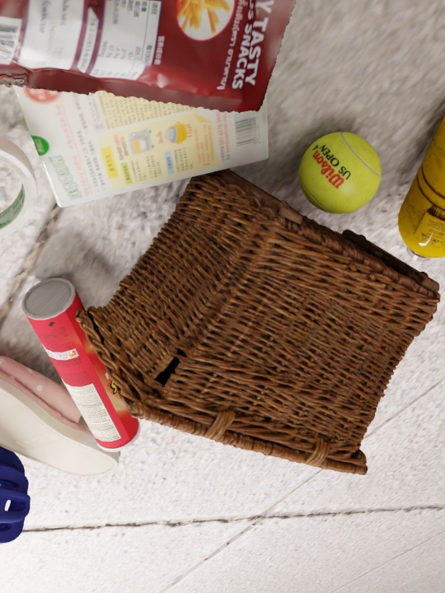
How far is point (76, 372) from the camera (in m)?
0.722
